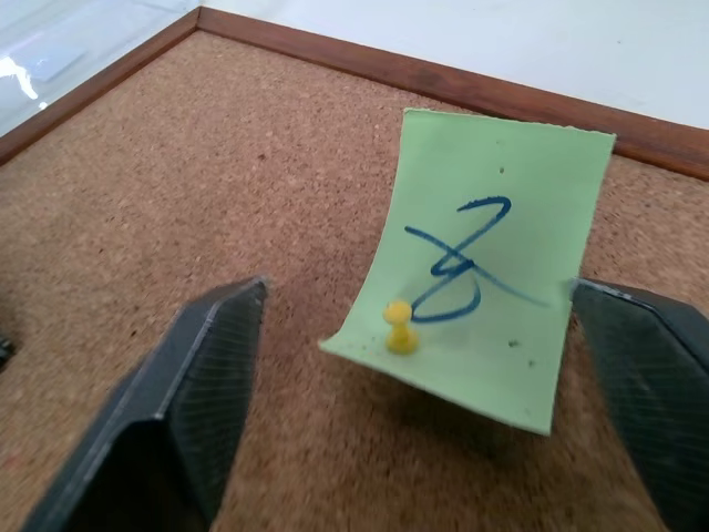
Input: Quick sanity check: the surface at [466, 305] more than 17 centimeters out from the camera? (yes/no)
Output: no
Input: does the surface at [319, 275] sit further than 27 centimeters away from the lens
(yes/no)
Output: no
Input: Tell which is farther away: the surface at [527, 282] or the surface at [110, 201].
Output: the surface at [110, 201]
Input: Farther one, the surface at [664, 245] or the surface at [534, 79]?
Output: the surface at [534, 79]
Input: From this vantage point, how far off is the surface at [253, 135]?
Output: 17.8 centimeters
